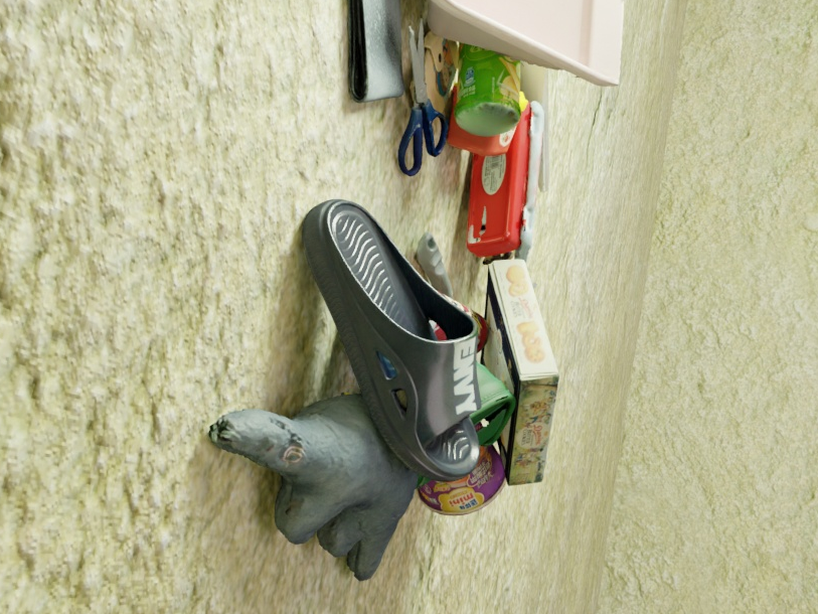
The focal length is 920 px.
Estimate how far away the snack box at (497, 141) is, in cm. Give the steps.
Opposite edges: (448, 135), (528, 109)
Real span ≈ 9.8 cm
Span in pixels = √((528 − 448)² + (135 − 109)²) = 84 px
Depth = focal length × real span / span in pixels = 920 × 9.8 / 84 = 107.3 cm
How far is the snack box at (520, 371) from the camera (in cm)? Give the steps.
Opposite edges: (494, 259), (540, 481)
Real span ≈ 25.3 cm
Span in pixels = √((540 − 494)² + (481 − 259)²) = 227 px
Depth = focal length × real span / span in pixels = 920 × 25.3 / 227 = 102.5 cm
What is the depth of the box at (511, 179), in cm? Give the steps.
Opposite edges: (532, 102), (515, 257)
Real span ≈ 19.3 cm
Span in pixels = √((532 − 515)² + (257 − 102)²) = 156 px
Depth = focal length × real span / span in pixels = 920 × 19.3 / 156 = 113.8 cm
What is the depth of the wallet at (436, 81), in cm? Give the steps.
Opposite edges: (429, 31), (446, 120)
Real span ≈ 9.6 cm
Span in pixels = √((446 − 429)² + (120 − 31)²) = 91 px
Depth = focal length × real span / span in pixels = 920 × 9.6 / 91 = 97.1 cm
